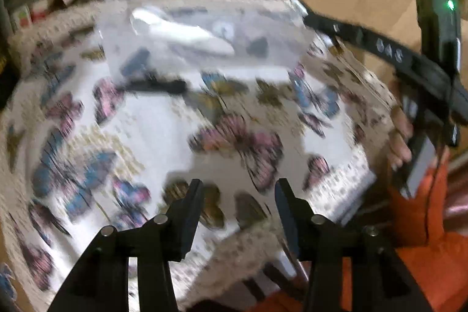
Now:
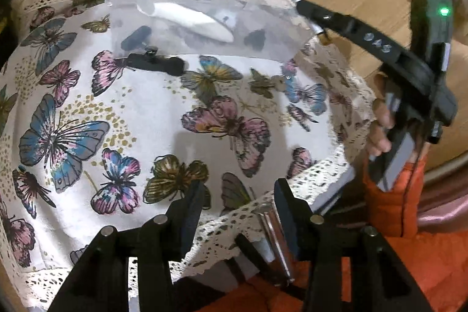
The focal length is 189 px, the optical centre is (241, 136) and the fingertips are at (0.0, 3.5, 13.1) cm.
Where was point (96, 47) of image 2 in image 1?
[96, 75]
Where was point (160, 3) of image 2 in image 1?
[156, 23]
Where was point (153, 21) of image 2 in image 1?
[150, 42]
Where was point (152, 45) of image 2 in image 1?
[152, 67]
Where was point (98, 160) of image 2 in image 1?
[108, 189]
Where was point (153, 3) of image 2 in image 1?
[148, 24]
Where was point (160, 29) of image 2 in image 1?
[158, 50]
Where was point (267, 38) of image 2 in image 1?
[270, 45]
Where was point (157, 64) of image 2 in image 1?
[159, 88]
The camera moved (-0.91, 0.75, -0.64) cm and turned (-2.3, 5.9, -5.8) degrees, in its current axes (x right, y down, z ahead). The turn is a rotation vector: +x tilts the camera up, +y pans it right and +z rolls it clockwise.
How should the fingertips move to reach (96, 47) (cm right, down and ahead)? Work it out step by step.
Match in image 1: (96, 75)
Lens distortion: too large to triangulate
Depth: about 13.9 cm
Right of the camera: about -15.4 cm
Down from the camera: about -9.5 cm
From the fingertips = (right, down, depth) - fingertips = (-15.4, -9.5, 13.9) - (0.0, 3.5, 13.1) = (-15.4, -13.0, 0.8) cm
Is that point where the fingertips would close? no
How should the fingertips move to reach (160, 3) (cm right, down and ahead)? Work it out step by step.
Match in image 1: (156, 23)
Lens distortion: too large to triangulate
Depth: about 11.7 cm
Right of the camera: about -6.7 cm
Down from the camera: about -11.1 cm
From the fingertips = (right, down, depth) - fingertips = (-6.7, -11.1, 11.7) - (0.0, 3.5, 13.1) = (-6.7, -14.6, -1.4) cm
Is that point where the fingertips would close? no
